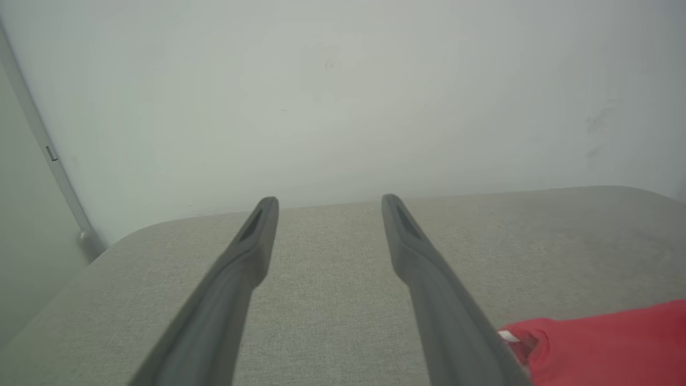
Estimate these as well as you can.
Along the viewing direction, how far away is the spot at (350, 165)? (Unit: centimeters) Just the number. 67.2
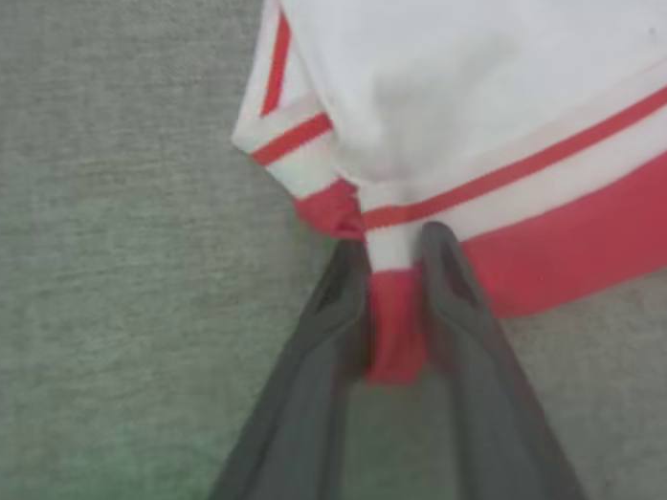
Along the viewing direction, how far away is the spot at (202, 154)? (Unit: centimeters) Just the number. 10.1
